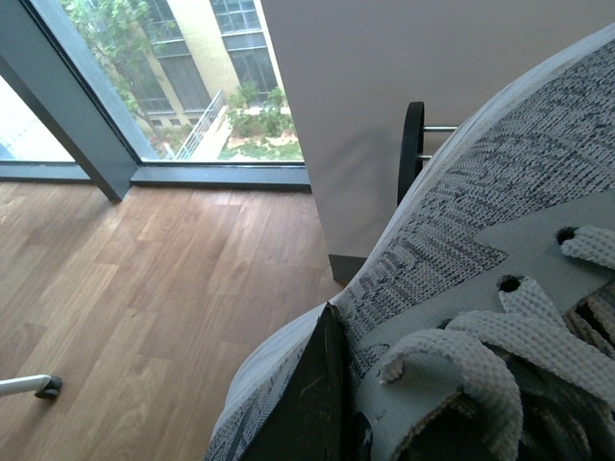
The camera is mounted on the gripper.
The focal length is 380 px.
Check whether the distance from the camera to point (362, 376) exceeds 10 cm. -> no
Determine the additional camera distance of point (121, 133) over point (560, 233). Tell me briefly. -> About 120.7 cm.
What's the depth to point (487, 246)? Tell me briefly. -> 8.0 cm, roughly.
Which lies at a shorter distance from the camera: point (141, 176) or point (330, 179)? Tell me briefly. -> Point (330, 179) is nearer the lens.
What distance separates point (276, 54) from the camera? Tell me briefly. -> 50.7 cm from the camera.
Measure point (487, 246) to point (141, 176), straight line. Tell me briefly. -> Close to 146.3 cm.
